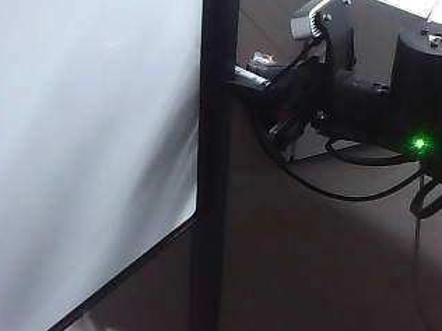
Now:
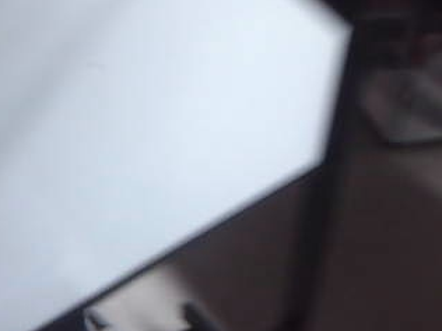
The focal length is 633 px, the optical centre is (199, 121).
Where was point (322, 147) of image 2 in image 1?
[198, 200]
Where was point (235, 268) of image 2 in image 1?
[147, 309]
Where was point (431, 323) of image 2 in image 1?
out of view
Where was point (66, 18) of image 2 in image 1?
out of view
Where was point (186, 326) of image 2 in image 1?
out of view
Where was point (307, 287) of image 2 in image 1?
out of view
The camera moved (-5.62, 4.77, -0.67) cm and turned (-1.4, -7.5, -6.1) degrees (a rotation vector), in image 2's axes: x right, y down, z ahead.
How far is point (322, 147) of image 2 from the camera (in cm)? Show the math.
Match in image 1: (198, 200)
Lens distortion: small
Without the rotation = (198, 200) rotated by (1.4, 7.5, 6.1) degrees = (273, 189)
Parallax in x = 273 − 322 = -49 px
Pixels from centre = 273 − 199 = 74 px
Depth = (focal length × move right − pixels from centre × move ahead) / parallax = (633 × (-5.62) − 74 × (-0.67)) / (-49) = (-3557.46 − (-49.58)) / (-49) = -3507.88 / (-49) = 71.6 cm
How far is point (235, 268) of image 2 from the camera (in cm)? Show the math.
Match in image 1: (147, 309)
Lens distortion: small
Without the rotation = (147, 309) rotated by (1.4, 7.5, 6.1) degrees = (211, 289)
Parallax in x = 211 − 235 = -24 px
Pixels from centre = 211 − 199 = 12 px
Depth = (focal length × move right − pixels from centre × move ahead) / parallax = (633 × (-5.62) − 12 × (-0.67)) / (-24) = (-3557.46 − (-8.04)) / (-24) = -3549.42 / (-24) = 147.9 cm
